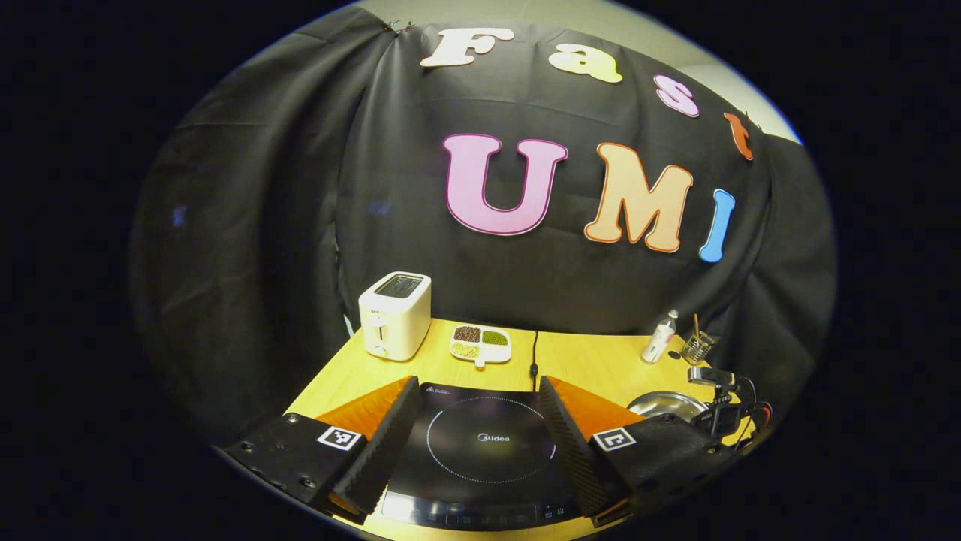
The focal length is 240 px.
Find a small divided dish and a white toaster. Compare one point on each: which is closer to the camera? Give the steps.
Small divided dish: at (478, 343), depth ≈ 60.2 cm
White toaster: at (395, 299), depth ≈ 49.4 cm
Comparison: 49.4 < 60.2
Answer: white toaster
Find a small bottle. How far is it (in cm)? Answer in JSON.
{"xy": [665, 329], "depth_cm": 50.2}
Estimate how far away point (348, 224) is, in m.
0.650
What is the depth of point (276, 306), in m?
0.500
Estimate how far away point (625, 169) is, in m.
0.482
